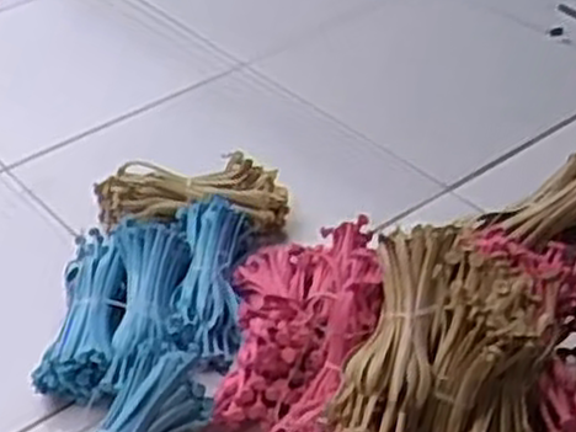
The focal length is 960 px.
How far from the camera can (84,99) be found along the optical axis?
61.12 inches

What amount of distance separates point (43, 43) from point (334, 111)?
46.7cm

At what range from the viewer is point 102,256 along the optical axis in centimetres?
97.9

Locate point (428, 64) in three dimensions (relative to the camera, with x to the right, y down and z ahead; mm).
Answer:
(225, -242, 1587)

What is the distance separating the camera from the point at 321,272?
3.050ft

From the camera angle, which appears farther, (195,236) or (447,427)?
(195,236)

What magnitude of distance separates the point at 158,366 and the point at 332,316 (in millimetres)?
160

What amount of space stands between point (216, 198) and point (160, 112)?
1.029 ft

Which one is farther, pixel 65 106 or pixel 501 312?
pixel 65 106

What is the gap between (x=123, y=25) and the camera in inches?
59.99

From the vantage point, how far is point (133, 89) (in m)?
1.576

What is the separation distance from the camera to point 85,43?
59.66 inches

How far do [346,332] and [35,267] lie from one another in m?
0.575

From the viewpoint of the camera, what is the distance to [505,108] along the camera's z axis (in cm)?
171.0

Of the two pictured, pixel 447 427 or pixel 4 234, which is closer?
pixel 447 427

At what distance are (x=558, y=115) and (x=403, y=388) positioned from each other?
44.66 inches

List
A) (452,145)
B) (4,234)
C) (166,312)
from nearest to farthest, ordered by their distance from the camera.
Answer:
(166,312) < (4,234) < (452,145)

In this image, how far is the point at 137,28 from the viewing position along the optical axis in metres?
1.535

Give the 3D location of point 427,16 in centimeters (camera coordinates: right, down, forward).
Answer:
(21.4, -30.7, 153.1)

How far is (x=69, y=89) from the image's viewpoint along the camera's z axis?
5.037ft

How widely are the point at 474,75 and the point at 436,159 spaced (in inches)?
5.96

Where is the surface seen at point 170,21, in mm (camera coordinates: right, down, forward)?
(-189, -312, 1558)

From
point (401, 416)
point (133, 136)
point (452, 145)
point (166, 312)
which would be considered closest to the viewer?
point (401, 416)
